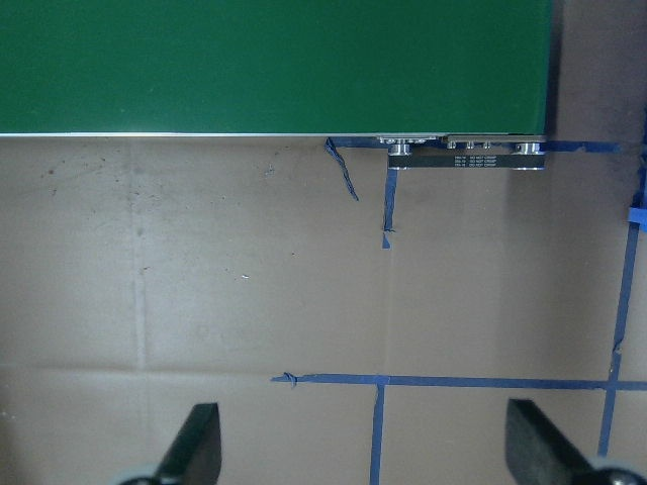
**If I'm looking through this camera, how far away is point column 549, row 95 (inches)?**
17.3 inches

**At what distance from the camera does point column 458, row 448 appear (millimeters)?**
498 millimeters

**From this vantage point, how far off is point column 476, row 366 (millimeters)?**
483 millimeters

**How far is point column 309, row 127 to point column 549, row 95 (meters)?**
0.234 meters

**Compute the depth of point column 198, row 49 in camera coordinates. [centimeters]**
37.1 centimeters

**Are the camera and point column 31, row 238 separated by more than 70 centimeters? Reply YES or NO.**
NO

